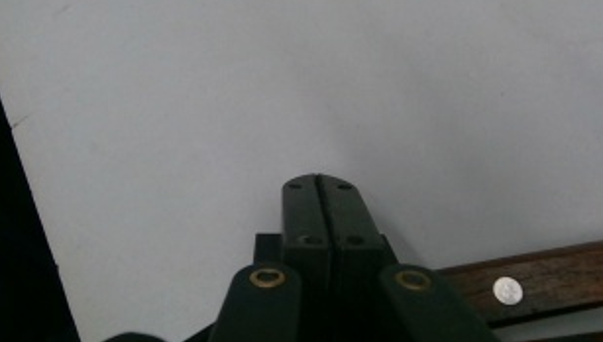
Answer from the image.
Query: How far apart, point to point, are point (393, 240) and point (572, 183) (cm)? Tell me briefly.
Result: 4.6 cm
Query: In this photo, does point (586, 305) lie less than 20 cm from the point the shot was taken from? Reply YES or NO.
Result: YES
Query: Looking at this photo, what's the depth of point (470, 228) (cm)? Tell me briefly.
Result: Point (470, 228) sits about 10.8 cm away.
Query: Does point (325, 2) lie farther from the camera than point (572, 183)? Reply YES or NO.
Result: YES
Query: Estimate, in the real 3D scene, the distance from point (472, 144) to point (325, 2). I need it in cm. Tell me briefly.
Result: That's roughly 6.3 cm.
